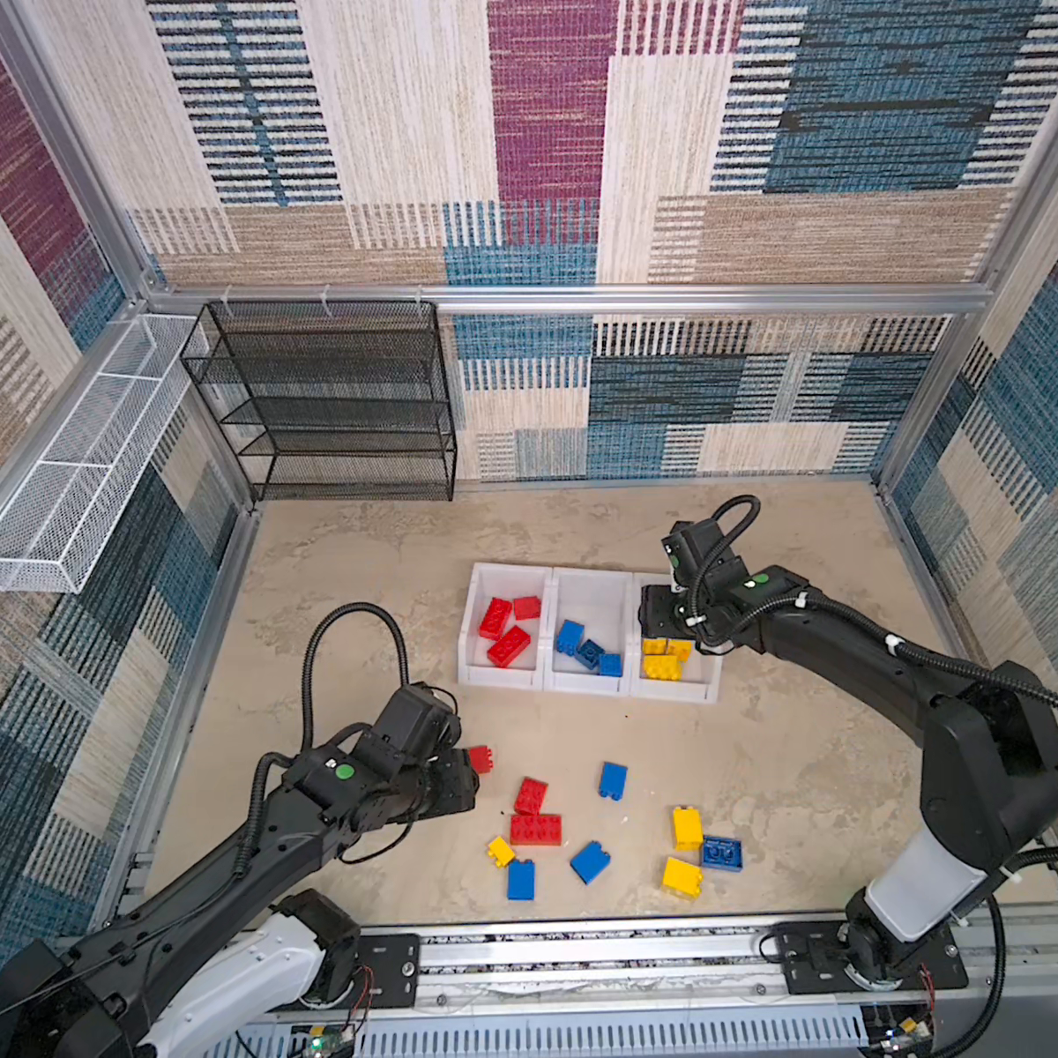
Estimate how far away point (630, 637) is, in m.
0.937
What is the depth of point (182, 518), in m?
1.064
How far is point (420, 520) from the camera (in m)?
1.182
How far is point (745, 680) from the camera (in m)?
0.977
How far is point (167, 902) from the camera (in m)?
0.463
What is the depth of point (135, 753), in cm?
92.7
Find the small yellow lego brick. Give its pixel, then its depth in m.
(501, 853), 0.819 m
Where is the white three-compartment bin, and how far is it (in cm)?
(523, 624), 102.0 cm
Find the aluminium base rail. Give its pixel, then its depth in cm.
(562, 989), 74.3 cm
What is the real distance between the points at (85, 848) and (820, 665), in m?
0.888
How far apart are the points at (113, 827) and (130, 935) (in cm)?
53.9
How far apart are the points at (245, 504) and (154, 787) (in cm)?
51.9
